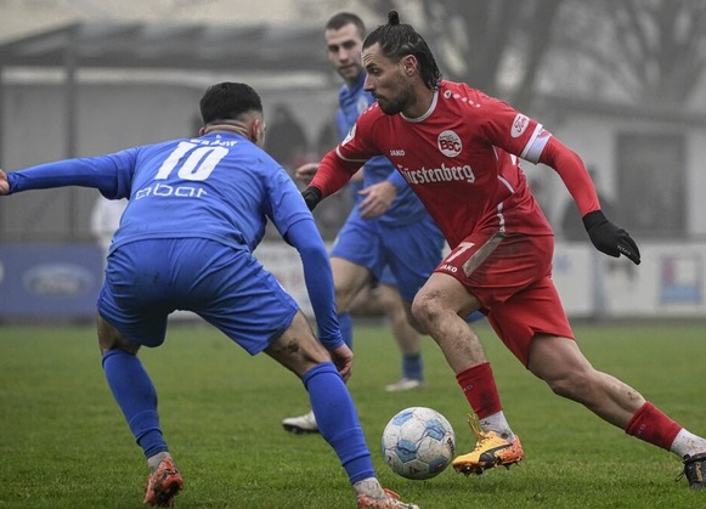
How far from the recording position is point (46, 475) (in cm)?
1463

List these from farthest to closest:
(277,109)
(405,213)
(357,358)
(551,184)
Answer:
1. (551,184)
2. (277,109)
3. (357,358)
4. (405,213)

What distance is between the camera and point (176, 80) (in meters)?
59.0

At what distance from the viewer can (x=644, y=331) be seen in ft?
143

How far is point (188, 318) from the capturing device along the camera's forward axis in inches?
1751

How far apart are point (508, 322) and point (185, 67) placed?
129ft

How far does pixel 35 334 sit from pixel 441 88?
84.0ft

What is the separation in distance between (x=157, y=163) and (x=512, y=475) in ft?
10.4

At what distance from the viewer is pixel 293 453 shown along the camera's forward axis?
1641cm

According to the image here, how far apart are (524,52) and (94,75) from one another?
15737mm

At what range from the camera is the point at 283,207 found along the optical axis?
12064mm

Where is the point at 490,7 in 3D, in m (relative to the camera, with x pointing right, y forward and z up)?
(3.11, 65.43, 5.59)

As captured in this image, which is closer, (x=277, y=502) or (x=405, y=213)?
(x=277, y=502)

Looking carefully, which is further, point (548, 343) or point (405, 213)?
point (405, 213)

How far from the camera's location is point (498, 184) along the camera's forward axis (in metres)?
14.2

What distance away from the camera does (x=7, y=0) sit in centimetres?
7241

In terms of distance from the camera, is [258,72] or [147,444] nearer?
[147,444]

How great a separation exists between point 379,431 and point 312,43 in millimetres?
31945

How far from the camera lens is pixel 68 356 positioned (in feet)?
103

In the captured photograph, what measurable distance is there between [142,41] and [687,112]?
753 inches

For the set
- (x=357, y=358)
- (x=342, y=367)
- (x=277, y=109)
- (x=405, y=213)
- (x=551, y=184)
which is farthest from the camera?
(x=551, y=184)

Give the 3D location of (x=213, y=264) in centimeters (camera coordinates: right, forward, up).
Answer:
(-57, 1171, -4)

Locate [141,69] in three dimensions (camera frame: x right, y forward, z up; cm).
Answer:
(-401, 5477, 350)
